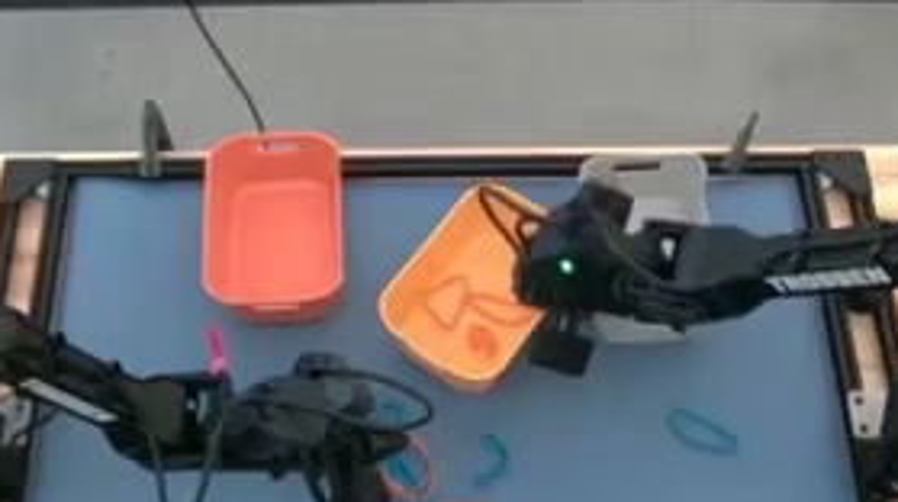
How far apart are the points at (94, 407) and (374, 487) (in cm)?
25.3
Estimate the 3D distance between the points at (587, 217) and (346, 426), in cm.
28.2
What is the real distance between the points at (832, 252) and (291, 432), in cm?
43.6
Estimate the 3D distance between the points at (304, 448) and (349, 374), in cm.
7.8
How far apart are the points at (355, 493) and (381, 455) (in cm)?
9.1
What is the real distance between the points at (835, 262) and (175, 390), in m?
0.529
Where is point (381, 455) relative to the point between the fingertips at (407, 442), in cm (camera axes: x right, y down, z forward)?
-2.4, 0.9, -2.9
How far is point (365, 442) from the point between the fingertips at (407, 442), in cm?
7.4
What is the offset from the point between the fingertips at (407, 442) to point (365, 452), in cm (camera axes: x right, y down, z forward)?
-3.7, 0.0, -7.2
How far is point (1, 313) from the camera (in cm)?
71.8
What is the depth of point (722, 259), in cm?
81.0
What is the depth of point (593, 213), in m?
0.836
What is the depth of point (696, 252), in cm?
82.7
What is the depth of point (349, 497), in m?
0.911
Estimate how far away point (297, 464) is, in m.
0.924
